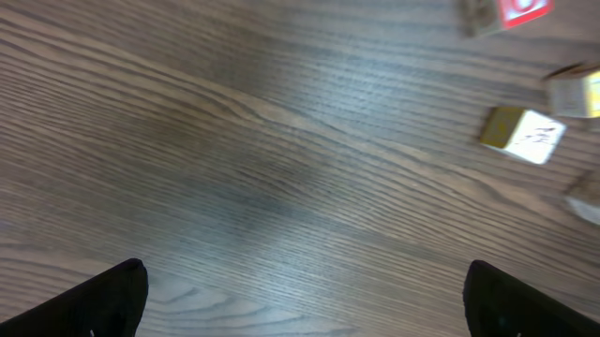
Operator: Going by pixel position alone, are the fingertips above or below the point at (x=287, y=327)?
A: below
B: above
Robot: B
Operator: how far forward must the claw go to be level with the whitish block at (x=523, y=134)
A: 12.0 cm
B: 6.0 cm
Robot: A
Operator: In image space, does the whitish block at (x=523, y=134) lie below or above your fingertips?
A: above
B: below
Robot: A
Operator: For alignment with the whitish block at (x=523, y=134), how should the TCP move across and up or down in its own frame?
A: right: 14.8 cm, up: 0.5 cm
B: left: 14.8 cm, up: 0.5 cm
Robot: A
